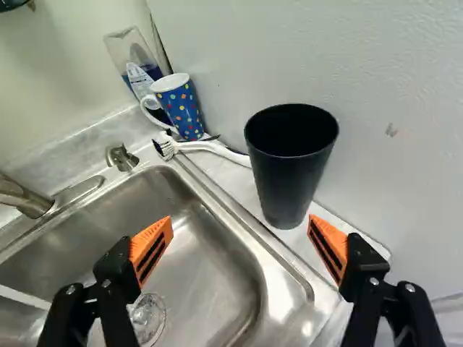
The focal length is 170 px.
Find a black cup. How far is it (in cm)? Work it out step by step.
Location: (288, 178)
Endpoints: (248, 148), (320, 177)
Span in pixels = √((320 − 248)² + (177 − 148)²) = 78 px
Real span ≈ 7.9 cm
Depth = focal length × real span / span in pixels = 170 × 7.9 / 78 = 17.2 cm
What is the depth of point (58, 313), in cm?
8.6
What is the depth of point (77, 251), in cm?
40.3
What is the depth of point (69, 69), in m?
0.361
